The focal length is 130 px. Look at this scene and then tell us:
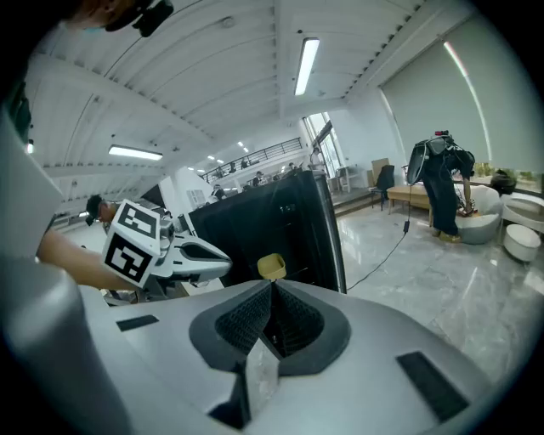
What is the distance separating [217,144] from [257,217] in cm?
361.9

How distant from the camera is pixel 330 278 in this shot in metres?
0.435

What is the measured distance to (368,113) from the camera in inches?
83.60

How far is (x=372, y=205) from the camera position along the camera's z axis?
102.87 inches

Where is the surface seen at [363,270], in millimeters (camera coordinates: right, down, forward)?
(959, 569, 1135)

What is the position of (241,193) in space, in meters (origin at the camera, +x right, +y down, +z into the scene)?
(-0.095, -0.073, 0.386)

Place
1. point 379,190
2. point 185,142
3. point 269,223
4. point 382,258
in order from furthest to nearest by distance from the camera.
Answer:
point 185,142 > point 379,190 > point 382,258 > point 269,223

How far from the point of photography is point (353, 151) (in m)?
3.219

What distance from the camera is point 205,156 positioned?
10.773ft

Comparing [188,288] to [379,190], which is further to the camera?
[379,190]

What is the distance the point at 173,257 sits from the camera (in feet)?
0.507

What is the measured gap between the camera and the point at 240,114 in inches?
95.83

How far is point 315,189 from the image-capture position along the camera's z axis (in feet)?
1.191

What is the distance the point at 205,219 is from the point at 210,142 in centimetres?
352.5

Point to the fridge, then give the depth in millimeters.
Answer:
[246,228], 481 millimeters

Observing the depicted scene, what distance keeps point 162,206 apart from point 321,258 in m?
5.234

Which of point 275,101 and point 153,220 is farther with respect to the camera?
point 275,101

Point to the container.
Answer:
[272,266]

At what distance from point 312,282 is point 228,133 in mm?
3803
